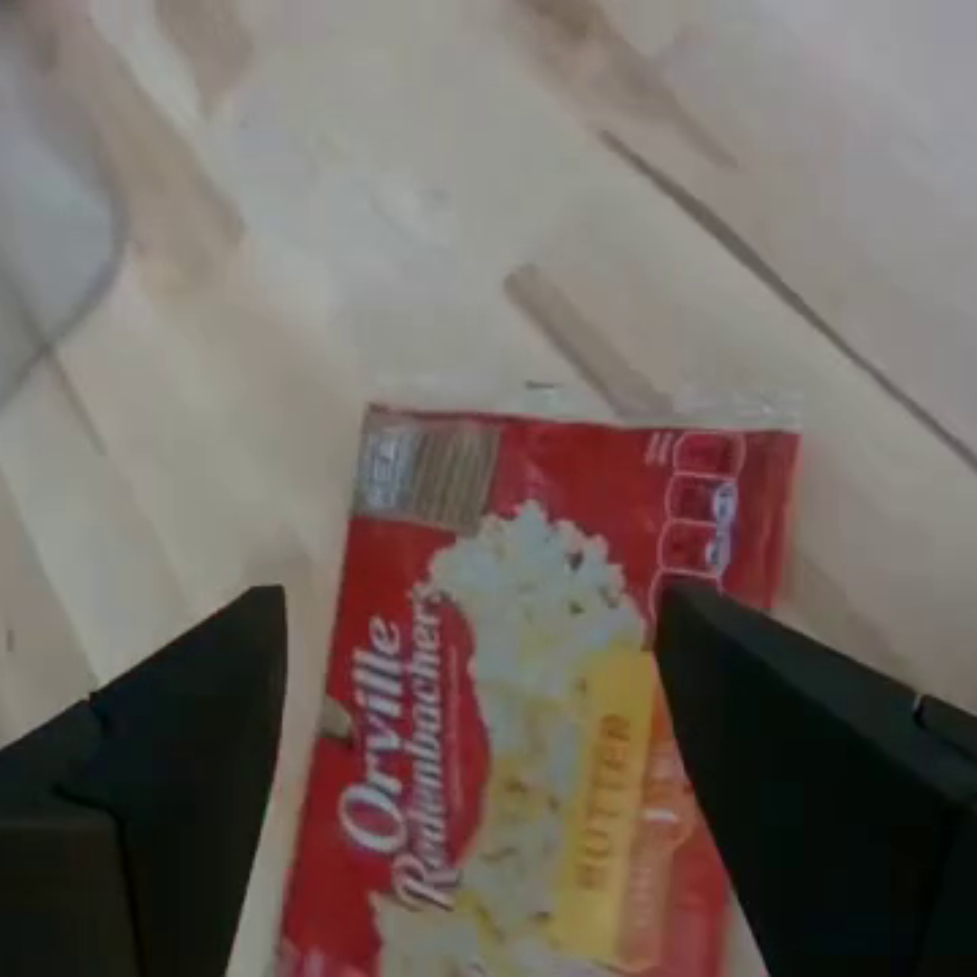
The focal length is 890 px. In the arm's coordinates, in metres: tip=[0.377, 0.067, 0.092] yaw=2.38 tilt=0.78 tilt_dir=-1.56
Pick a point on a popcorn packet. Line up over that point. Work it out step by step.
Popcorn packet: pixel (554, 712)
Where the gripper would land: (719, 636)
Error right in the picture ≈ -0.029 m
Error up in the picture ≈ -0.016 m
Picture right, in the arm's axes = (cos(yaw), sin(yaw)) = (cos(2.38), sin(2.38)) = (-0.724, 0.690)
Picture up, in the arm's axes = (-sin(yaw), cos(yaw)) = (-0.690, -0.724)
Move = error right * picture right + error up * picture up = -0.029 * (-0.724, 0.690) + (-0.016) * (-0.690, -0.724) = (0.032, -0.008) m
Goal = tip + move = (0.377, 0.067) + (0.032, -0.008) = (0.409, 0.059) m
Length of the move = sqrt(0.032^2 + (-0.008)^2) = 0.033 m
Already lined up (within 0.02 m)? 0.033 >= 0.02, so no
